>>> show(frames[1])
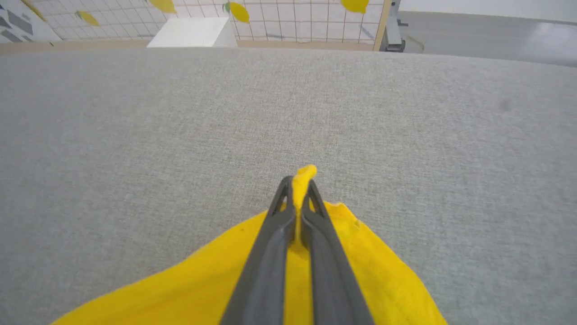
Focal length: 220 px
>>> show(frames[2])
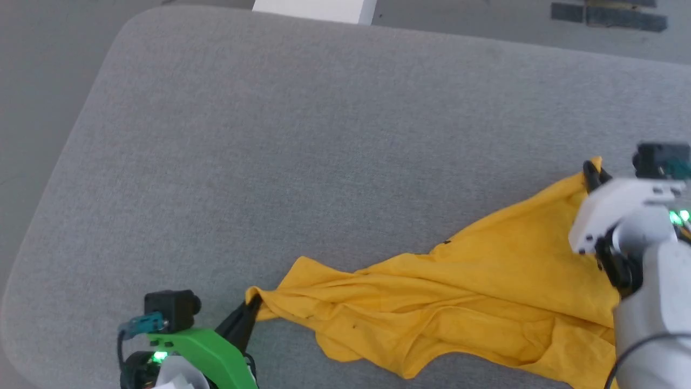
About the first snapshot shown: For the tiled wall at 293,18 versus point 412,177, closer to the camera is point 412,177.
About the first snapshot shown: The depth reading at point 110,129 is 0.18 meters.
